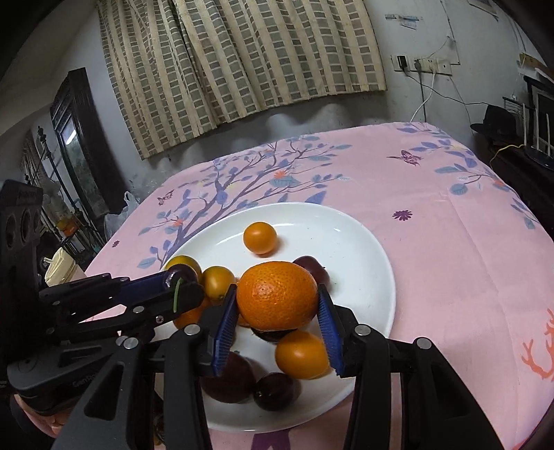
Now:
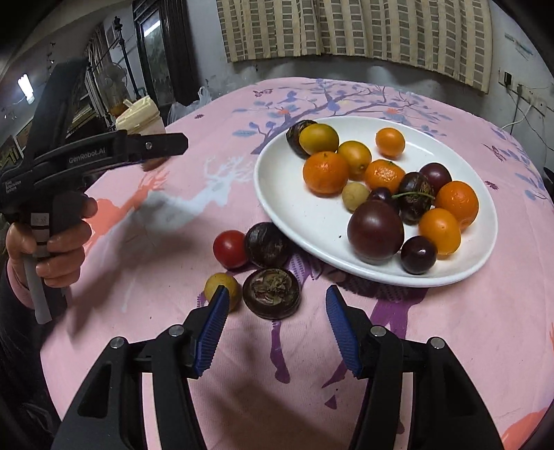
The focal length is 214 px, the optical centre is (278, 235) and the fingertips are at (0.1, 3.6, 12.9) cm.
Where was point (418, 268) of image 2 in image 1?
[274, 408]
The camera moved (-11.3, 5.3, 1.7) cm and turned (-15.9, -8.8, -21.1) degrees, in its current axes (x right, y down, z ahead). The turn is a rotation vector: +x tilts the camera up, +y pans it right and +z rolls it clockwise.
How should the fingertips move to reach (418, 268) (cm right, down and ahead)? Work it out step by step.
Same point in image 1: (274, 408)
Lens distortion: too large to triangulate
Depth by eye ≈ 11.9 cm
Right of the camera ≈ 9.3 cm
Down from the camera ≈ 2.2 cm
Offset = (right, down, depth) − fingertips = (9.3, 2.2, 11.9) − (0.1, 3.6, 12.9) = (9.2, -1.4, -1.0) cm
Would the fingertips close on that exact spot? no
